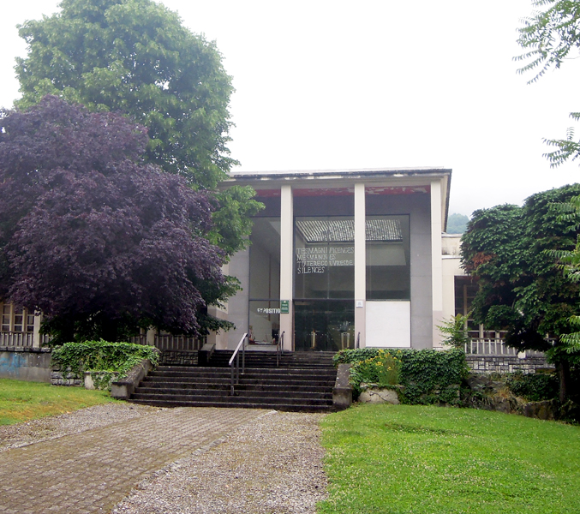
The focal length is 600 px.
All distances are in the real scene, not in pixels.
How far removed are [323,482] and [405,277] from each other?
18.9 meters

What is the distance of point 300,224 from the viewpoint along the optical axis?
84.5 ft

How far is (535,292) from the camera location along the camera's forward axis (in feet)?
55.0

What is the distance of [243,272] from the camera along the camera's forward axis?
84.2ft

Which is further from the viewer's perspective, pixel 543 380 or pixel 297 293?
pixel 297 293

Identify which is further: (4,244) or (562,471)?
(4,244)

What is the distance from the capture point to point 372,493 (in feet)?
18.8

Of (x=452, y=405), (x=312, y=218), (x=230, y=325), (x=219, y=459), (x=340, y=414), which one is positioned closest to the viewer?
(x=219, y=459)

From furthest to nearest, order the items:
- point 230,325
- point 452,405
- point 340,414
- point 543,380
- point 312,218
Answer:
1. point 312,218
2. point 230,325
3. point 543,380
4. point 452,405
5. point 340,414

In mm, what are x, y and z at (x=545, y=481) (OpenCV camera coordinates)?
(2885, 2532, 6727)

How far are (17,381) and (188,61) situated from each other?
1110cm

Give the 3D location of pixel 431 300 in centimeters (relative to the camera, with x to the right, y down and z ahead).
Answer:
(577, 176, 2428)

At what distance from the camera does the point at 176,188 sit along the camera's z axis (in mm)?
16188

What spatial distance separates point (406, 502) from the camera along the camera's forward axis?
18.0 feet

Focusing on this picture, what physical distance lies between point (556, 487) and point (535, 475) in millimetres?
538

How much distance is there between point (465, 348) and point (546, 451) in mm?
12041

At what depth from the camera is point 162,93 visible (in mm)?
19500

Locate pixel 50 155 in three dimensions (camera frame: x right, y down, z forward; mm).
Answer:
(-6060, -2565, 15039)

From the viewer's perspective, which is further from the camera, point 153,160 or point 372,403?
point 153,160

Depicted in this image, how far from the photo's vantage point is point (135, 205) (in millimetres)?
15398

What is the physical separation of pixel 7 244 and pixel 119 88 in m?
5.97

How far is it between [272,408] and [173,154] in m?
9.92

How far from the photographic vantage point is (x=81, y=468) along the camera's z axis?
21.7 ft
